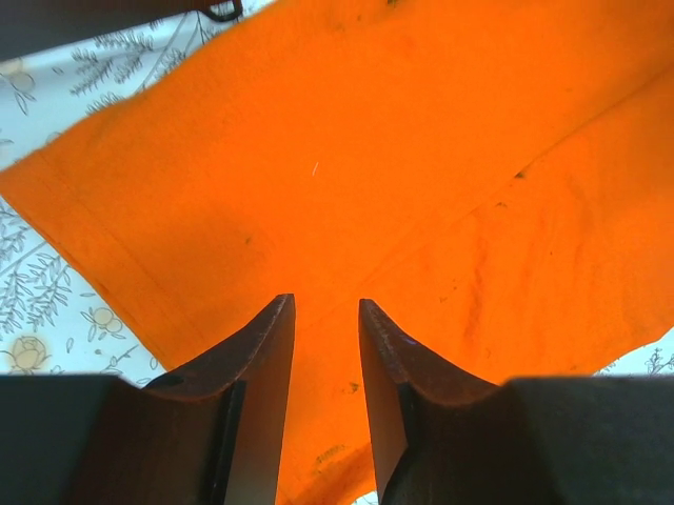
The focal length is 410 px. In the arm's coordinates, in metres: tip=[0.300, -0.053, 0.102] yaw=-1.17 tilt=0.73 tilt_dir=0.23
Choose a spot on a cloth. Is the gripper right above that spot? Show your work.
Cloth: pixel (461, 168)
Spot straight below the gripper: (304, 265)
Gap right in the picture ~ 0.087 m
Gap up in the picture ~ 0.053 m
Picture right, in the arm's axes = (cos(yaw), sin(yaw)) = (cos(-1.17), sin(-1.17)) = (0.390, -0.921)
Picture up, in the arm's axes = (-sin(yaw), cos(yaw)) = (0.921, 0.390)
Move = gap right * picture right + gap up * picture up = 0.087 * (0.390, -0.921) + 0.053 * (0.921, 0.390) = (0.083, -0.059) m
Target = tip + move = (0.300, -0.053) + (0.083, -0.059) = (0.383, -0.112) m
Length of the move = sqrt(0.083**2 + (-0.059)**2) = 0.102 m
Lined up (within 0.02 m)? 0.102 >= 0.02, so no
